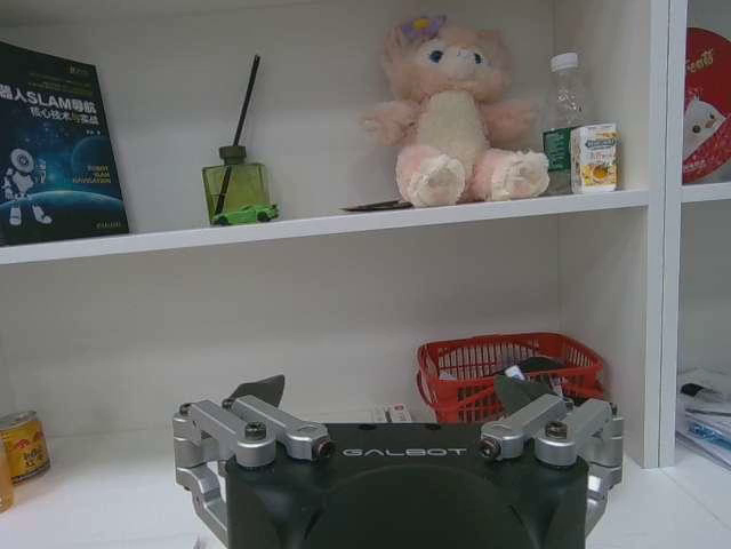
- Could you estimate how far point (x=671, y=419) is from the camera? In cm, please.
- I'd estimate 54.6 centimeters.
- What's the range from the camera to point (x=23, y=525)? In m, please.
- Close to 0.559 meters.
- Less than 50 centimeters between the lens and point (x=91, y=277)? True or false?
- false
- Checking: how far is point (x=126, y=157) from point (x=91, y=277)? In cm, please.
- That's roughly 20.6 centimeters.
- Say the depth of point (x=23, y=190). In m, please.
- It's roughly 0.571 meters from the lens.
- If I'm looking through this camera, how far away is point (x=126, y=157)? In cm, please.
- Depth: 70.7 centimeters.
